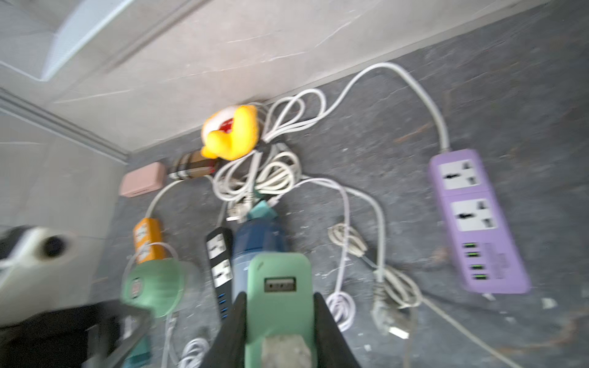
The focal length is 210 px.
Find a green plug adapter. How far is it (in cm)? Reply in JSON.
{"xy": [281, 309], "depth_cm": 7.6}
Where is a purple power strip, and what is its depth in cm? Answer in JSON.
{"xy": [487, 259], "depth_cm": 23.0}
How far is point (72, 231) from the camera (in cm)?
61.6
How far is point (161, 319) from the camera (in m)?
0.43
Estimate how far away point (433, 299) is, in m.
0.26
